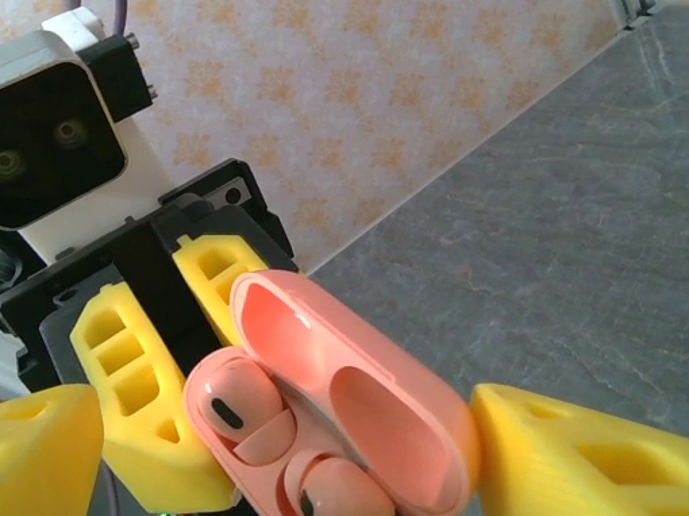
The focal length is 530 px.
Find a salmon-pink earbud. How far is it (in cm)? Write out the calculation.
Pixel: (241, 400)
Edges: (208, 422), (268, 377)
Size in pixels = √((268 - 208)² + (422 - 377)²) = 75 px
True size ≈ 1.4 cm
Depth = focal length · true size / size in pixels = 530 · 1.4 / 75 = 9.9 cm
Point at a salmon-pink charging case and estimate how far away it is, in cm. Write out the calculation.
Pixel: (364, 403)
Edges: (259, 513), (390, 341)
Size in pixels = √((390 - 259)² + (513 - 341)²) = 216 px
True size ≈ 4.0 cm
Depth = focal length · true size / size in pixels = 530 · 4.0 / 216 = 9.8 cm
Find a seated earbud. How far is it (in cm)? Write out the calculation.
Pixel: (343, 504)
Edges: (300, 498), (389, 498)
Size in pixels = 389 - 300 = 89 px
True size ≈ 1.5 cm
Depth = focal length · true size / size in pixels = 530 · 1.5 / 89 = 8.9 cm
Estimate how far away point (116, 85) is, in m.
0.155
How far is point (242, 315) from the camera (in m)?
0.114
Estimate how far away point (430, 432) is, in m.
0.084
